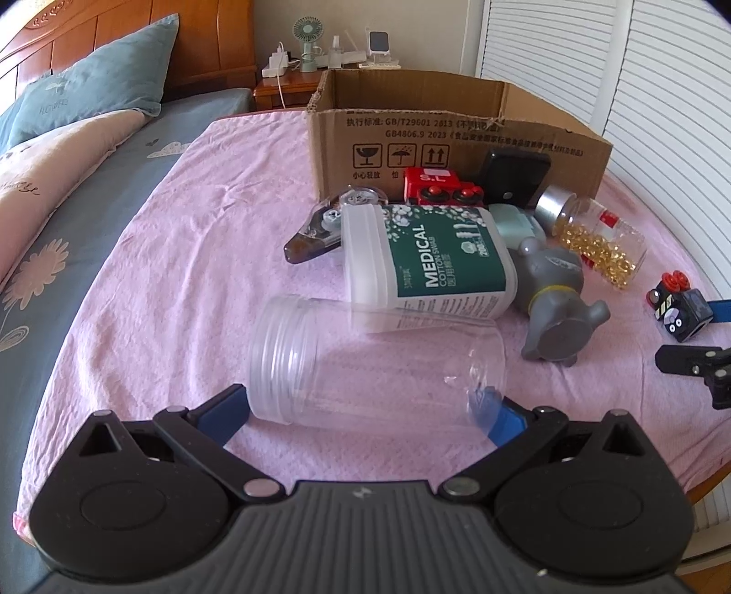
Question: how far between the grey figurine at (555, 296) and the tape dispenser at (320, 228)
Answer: approximately 14.3 cm

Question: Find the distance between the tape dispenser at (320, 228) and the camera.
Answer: approximately 21.0 cm

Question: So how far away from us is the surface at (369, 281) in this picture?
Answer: approximately 14.7 cm

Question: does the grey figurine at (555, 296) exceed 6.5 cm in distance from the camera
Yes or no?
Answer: yes

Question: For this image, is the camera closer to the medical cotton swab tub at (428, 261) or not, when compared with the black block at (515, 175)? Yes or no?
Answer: yes

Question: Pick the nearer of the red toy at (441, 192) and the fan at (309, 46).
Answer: the red toy

